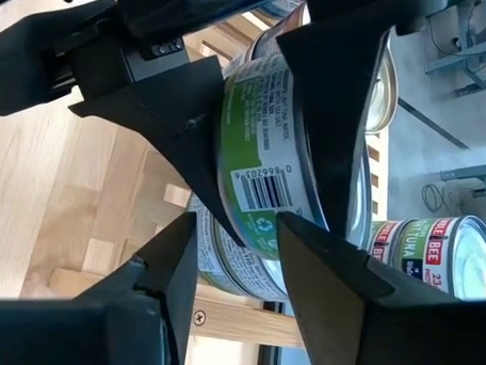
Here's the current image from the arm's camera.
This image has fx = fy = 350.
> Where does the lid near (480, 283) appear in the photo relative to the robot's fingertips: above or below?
below
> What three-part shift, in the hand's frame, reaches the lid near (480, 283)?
right 163mm; down 82mm; forward 78mm
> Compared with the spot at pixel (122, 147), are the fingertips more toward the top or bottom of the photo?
bottom
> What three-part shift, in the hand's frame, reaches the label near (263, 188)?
right 11mm; up 10mm; forward 12mm
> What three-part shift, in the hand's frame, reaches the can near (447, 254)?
right 129mm; down 55mm; forward 69mm
